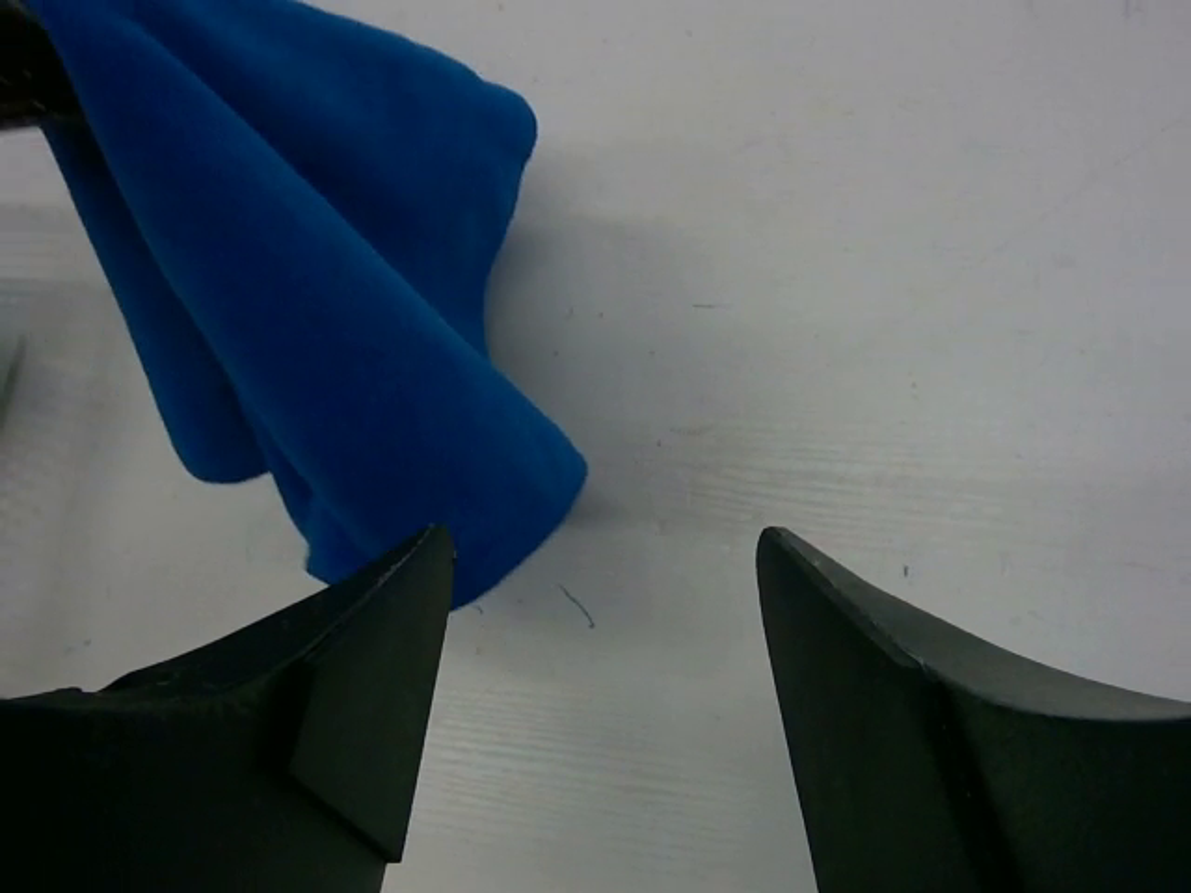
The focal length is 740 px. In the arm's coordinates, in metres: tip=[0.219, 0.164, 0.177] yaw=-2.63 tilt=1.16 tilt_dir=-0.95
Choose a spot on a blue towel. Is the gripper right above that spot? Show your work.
Blue towel: at (294, 177)
Going straight down, the gripper lands at: (699, 604)
Offset right in the image ≈ -0.061 m
Offset up in the image ≈ 0.077 m
Image right, in the arm's axes = (cos(yaw), sin(yaw)) = (cos(-2.63), sin(-2.63)) = (-0.872, -0.490)
Image up, in the arm's axes = (-sin(yaw), cos(yaw)) = (0.490, -0.872)
Move = offset right · image right + offset up · image up = -0.061 · (-0.872, -0.490) + 0.077 · (0.490, -0.872) = (0.091, -0.037) m
Target = tip + move = (0.219, 0.164) + (0.091, -0.037) = (0.310, 0.127) m
Distance to move = √(0.091² + (-0.037)²) = 0.098 m
Lined up (within 0.02 m)? 0.098 ≥ 0.02, so no
